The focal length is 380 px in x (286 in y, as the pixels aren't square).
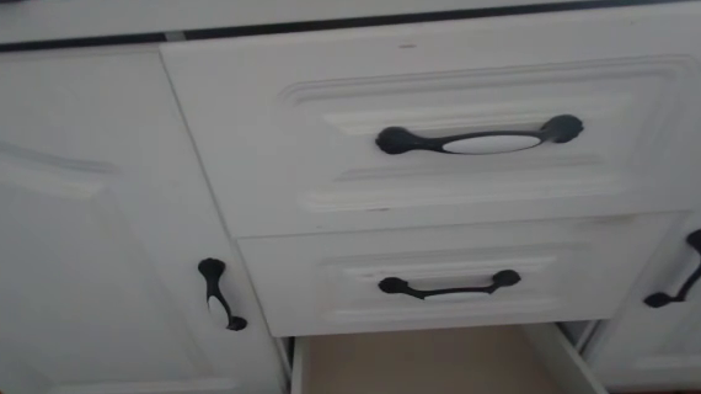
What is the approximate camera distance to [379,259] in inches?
14.30

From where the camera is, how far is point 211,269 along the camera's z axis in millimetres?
357

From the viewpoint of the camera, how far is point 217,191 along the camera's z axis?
11.90 inches

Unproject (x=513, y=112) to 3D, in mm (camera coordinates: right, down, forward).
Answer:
(108, -75, 264)

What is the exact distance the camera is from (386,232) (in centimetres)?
33.5

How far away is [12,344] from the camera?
44.2cm

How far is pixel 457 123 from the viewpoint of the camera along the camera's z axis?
0.265 m

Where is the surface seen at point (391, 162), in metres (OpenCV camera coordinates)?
(0.029, -0.032, 0.278)

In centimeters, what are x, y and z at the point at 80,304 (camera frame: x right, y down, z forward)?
(-29.9, 15.8, 39.9)

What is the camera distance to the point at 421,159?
0.907 feet

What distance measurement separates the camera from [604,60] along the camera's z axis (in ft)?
0.813

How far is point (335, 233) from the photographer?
33.4 cm
